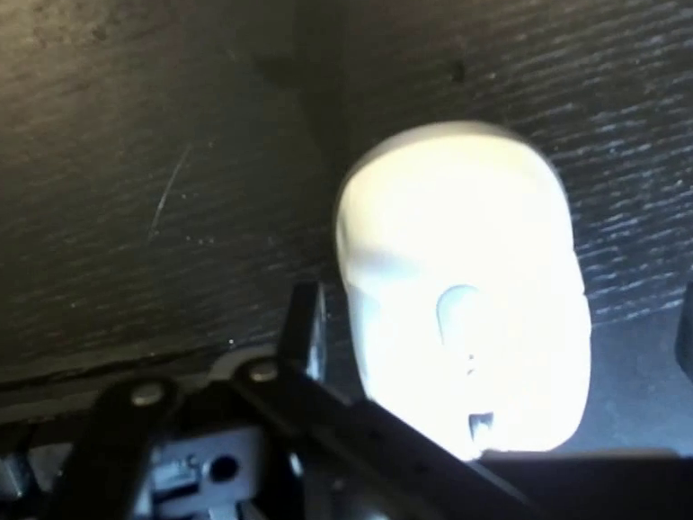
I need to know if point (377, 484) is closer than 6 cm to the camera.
Nope.
